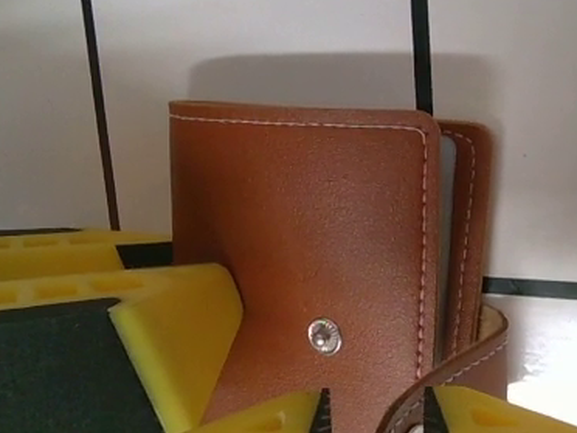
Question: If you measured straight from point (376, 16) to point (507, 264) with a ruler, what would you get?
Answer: 6.3 centimetres

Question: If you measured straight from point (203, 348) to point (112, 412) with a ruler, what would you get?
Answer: 2.4 centimetres

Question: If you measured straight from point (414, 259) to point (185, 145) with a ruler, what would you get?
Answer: 6.4 centimetres

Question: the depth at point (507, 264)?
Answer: 13.2 centimetres

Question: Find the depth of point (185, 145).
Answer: 15.3 centimetres

